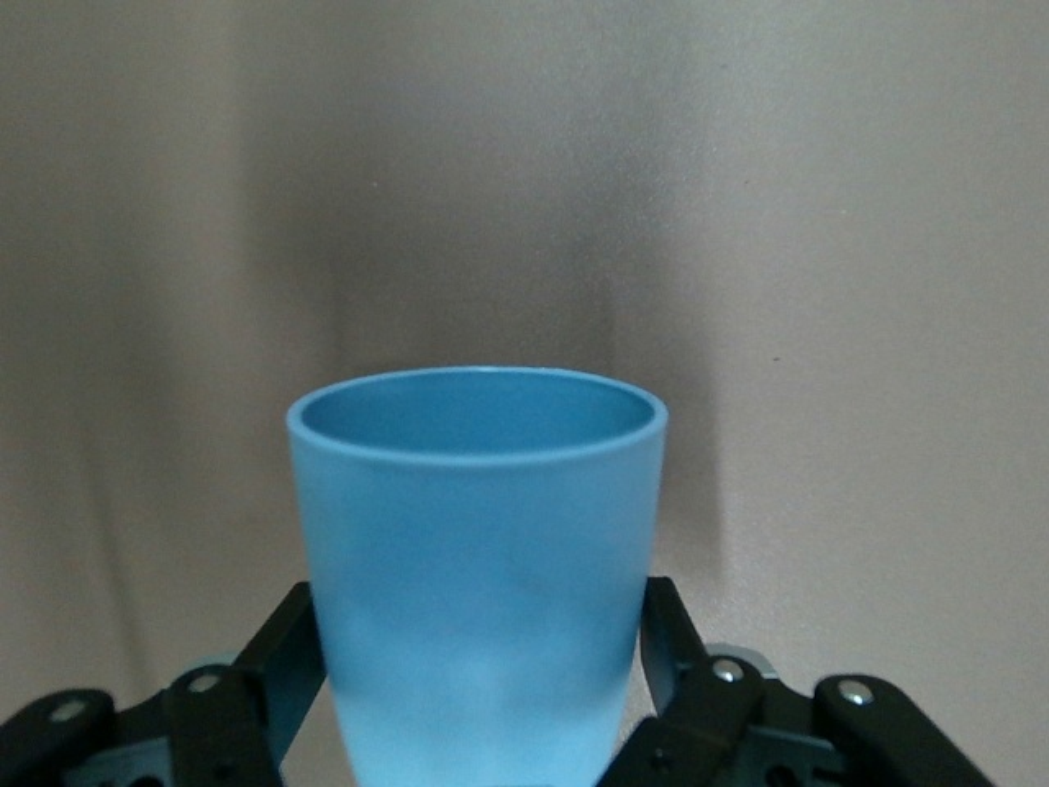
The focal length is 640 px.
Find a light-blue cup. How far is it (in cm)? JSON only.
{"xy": [479, 499], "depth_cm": 10.8}
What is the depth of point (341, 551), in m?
0.117
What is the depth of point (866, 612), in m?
0.177
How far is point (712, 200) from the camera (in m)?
0.182
